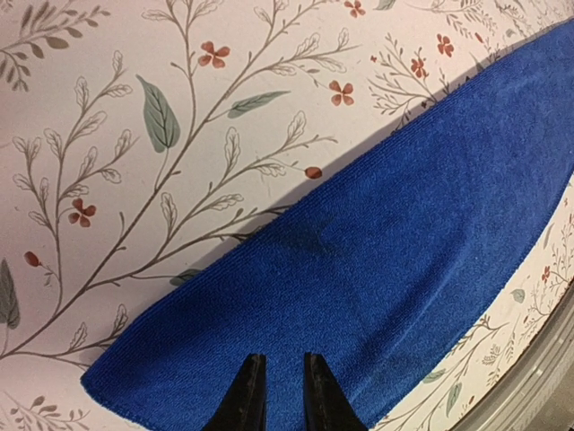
What's the distance to point (144, 196) from the camera position?
Answer:
114 mm
Work out how far point (128, 229) is from the camera's viewpoint.
Answer:
113 mm
Estimate the camera's range to point (456, 241).
Answer:
159 mm
Estimate how far point (144, 196) lies from point (128, 229) in the physical scene.
Answer:
15 mm
